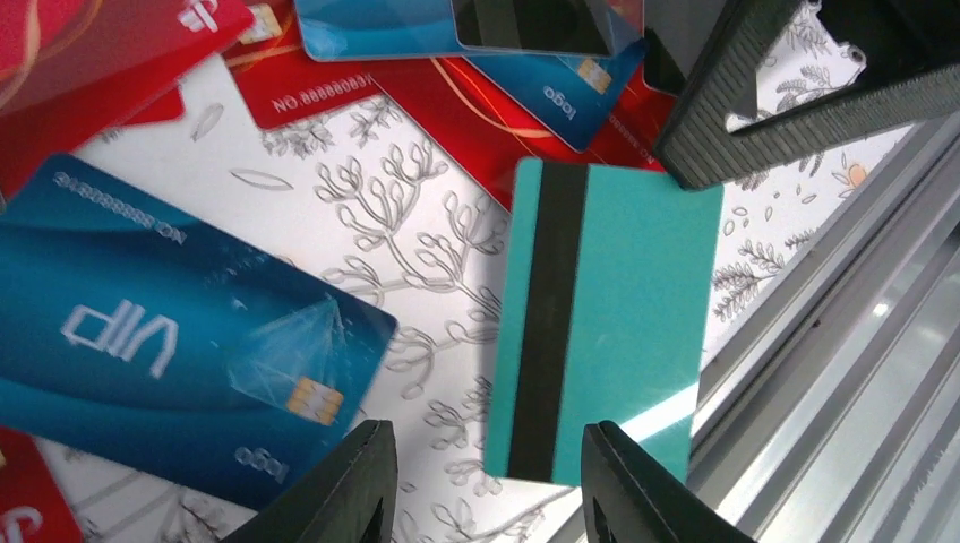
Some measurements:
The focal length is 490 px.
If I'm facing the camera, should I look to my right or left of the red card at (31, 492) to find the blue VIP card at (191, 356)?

Left.

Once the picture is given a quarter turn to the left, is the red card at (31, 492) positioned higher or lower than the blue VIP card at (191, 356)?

Lower.

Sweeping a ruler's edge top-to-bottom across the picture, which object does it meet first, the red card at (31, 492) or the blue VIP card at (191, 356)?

The blue VIP card.

